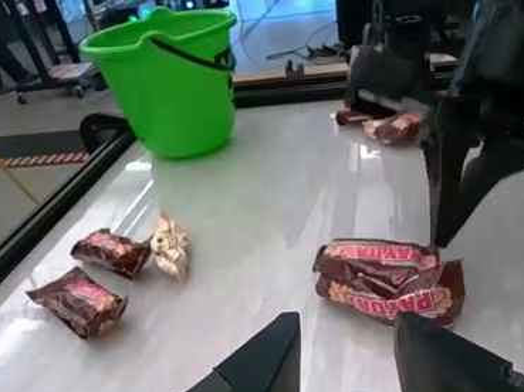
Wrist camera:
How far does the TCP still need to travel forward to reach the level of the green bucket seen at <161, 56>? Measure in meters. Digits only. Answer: 0.382
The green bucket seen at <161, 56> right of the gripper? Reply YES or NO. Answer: NO
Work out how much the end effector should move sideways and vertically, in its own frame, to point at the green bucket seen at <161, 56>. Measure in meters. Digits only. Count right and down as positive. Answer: (-0.153, -0.090)
